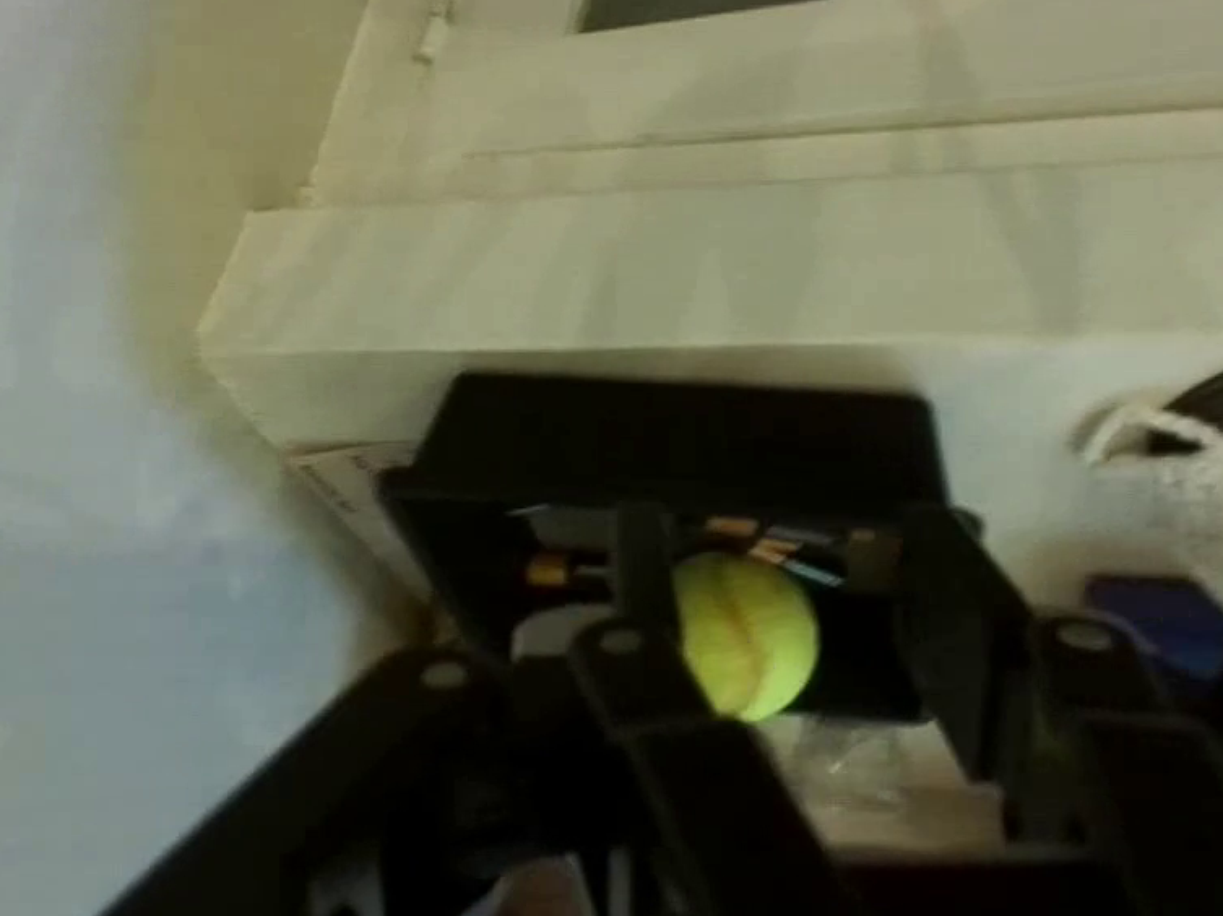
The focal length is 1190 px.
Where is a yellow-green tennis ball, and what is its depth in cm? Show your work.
Pixel: (749, 622)
Endpoints: (739, 558), (760, 718)
Span in the image = sqrt((760 - 739)**2 + (718 - 558)**2) = 161 px
Physical span ~ 5.6 cm
Distance from the camera = focal length * physical span / span in the image = 1190 * 5.6 / 161 = 41.4 cm
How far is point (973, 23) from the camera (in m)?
0.41
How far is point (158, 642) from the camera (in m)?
0.38
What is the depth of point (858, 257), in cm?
34.3
